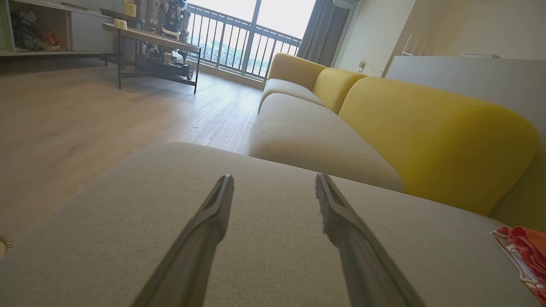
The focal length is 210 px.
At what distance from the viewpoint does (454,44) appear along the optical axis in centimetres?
136.7

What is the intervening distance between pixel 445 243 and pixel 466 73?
1.094 metres

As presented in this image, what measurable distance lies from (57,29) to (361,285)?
270.9 centimetres

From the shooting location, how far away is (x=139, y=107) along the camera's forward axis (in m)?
1.488

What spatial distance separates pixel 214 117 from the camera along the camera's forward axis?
5.838 feet

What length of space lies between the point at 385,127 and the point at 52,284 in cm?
117.0

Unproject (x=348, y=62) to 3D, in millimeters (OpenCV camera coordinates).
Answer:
(982, -1313, 2697)

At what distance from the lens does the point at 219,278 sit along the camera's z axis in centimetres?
21.2

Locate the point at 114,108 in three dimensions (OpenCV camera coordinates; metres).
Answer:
(-1.055, -0.357, 1.355)

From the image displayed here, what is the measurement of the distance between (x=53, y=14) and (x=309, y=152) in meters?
2.470

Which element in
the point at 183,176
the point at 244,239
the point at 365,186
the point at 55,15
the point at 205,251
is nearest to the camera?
the point at 205,251

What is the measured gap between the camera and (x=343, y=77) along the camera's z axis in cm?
181.9

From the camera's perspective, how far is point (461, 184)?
682 mm

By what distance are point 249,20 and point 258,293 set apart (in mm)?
4205

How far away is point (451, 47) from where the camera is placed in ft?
4.558

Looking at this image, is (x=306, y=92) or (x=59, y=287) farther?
(x=306, y=92)

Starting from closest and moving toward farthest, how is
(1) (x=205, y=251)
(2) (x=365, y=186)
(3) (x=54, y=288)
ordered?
(1) (x=205, y=251) < (3) (x=54, y=288) < (2) (x=365, y=186)

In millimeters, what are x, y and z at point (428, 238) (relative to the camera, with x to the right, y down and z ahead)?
(278, 136, 363)

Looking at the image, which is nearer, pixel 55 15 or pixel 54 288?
pixel 54 288

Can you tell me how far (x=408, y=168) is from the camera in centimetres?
80.1

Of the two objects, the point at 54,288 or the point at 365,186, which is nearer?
the point at 54,288

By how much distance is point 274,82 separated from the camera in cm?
220.4

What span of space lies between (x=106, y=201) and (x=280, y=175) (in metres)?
0.288
